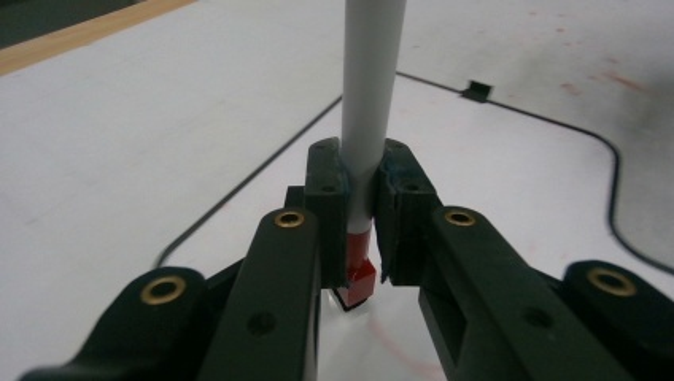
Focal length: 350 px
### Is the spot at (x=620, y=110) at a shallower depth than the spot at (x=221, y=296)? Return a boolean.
false

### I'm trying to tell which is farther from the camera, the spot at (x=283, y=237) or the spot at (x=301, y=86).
spot at (x=301, y=86)

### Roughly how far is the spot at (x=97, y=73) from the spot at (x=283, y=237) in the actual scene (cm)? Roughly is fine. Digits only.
26

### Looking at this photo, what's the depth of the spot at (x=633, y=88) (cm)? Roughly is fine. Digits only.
25

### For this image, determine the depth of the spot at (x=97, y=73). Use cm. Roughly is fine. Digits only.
25

